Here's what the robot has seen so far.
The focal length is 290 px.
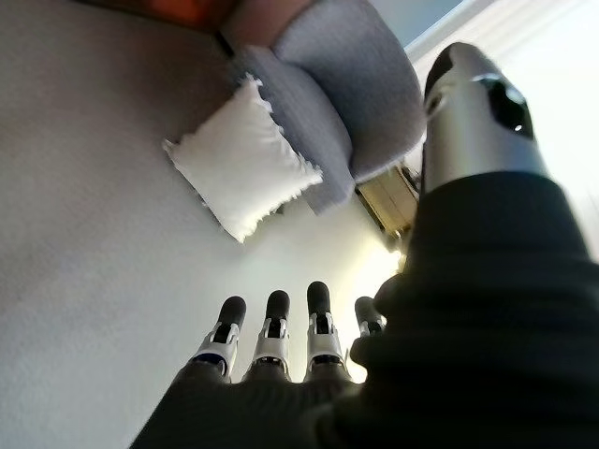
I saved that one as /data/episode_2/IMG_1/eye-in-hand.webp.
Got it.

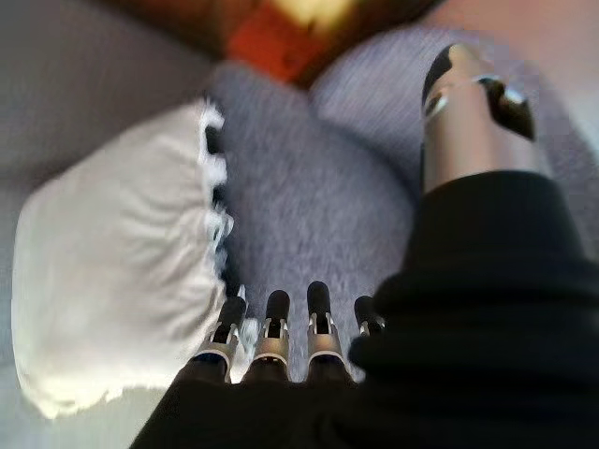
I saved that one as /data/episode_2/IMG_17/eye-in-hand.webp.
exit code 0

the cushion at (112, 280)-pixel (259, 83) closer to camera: the cushion at (112, 280)
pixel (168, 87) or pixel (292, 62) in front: pixel (168, 87)
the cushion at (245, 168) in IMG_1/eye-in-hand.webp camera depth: 858 mm
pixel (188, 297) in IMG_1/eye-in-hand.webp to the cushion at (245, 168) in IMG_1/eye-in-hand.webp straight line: 406 mm
